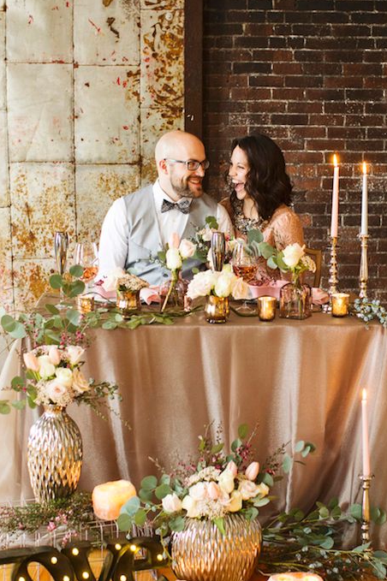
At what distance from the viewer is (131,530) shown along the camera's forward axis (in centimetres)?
280

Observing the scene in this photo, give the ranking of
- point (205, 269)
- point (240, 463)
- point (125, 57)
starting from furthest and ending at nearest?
point (125, 57) > point (205, 269) > point (240, 463)

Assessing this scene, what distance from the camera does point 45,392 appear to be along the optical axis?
2.73 meters

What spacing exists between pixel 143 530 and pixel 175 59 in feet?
9.47

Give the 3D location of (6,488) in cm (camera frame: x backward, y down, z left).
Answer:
(-301, 68, 64)

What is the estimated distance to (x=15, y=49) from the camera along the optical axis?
484cm

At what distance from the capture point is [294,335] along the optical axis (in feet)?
9.75

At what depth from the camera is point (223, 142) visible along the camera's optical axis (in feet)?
16.6

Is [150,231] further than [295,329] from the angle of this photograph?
Yes

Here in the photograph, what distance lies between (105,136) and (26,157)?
18.2 inches

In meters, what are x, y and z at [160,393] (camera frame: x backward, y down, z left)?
(-3.05, 0.36, 0.11)

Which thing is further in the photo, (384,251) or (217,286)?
(384,251)

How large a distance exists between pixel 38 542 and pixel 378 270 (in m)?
3.06

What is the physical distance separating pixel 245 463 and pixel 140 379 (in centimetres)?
47

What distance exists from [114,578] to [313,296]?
131cm

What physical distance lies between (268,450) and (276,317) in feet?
1.53

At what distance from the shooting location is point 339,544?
2.98 meters

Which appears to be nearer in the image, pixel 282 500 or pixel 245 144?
pixel 282 500

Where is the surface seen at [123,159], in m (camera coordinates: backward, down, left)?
(-4.94, -0.74, 0.39)

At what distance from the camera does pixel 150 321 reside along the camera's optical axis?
9.91 feet

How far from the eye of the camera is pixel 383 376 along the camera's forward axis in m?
2.95

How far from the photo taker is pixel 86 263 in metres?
3.33

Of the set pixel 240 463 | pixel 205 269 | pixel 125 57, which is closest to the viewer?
pixel 240 463
